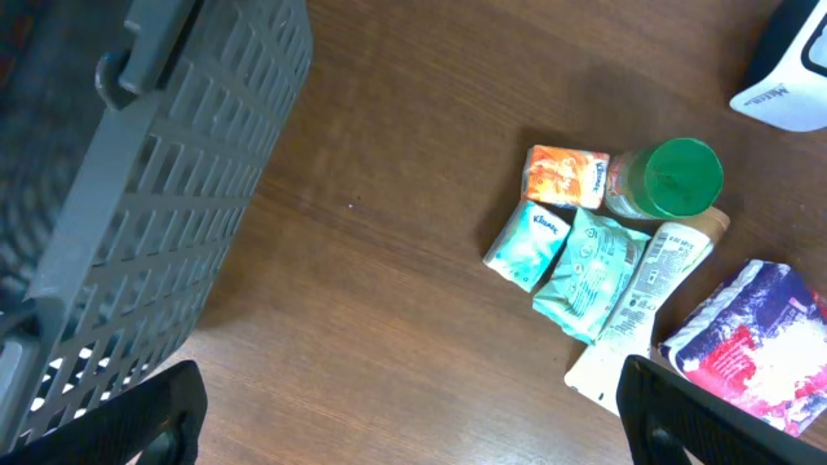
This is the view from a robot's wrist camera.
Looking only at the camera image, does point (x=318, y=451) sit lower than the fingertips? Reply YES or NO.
YES
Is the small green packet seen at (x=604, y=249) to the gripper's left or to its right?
right
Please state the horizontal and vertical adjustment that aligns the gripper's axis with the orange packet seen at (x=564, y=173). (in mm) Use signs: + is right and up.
(140, -52)
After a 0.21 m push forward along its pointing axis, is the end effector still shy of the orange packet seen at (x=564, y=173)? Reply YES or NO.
YES
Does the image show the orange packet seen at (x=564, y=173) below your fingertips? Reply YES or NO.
NO
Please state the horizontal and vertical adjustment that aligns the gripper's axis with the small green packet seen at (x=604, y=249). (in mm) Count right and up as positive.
(173, -110)
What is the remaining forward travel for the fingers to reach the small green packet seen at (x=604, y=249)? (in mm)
268
